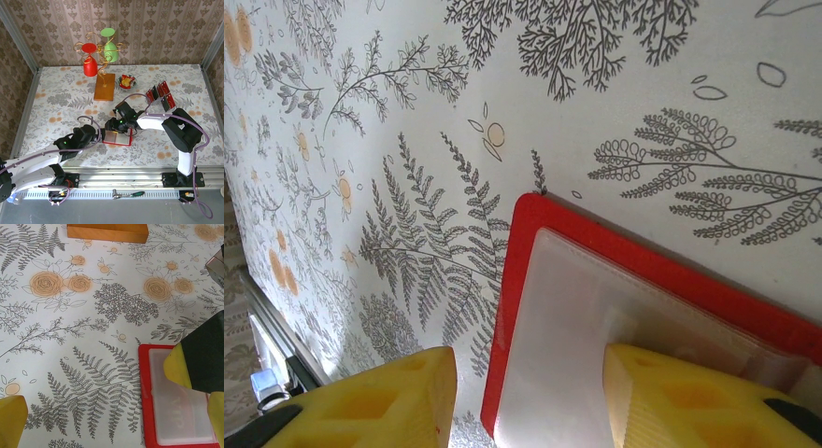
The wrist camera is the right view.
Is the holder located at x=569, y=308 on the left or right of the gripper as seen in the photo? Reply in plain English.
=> To reach the holder located at x=569, y=308, the hand has to go right.
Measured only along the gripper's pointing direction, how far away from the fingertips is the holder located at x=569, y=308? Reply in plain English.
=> For the fingertips to be even with the holder located at x=569, y=308, the arm must advance 1.5cm.
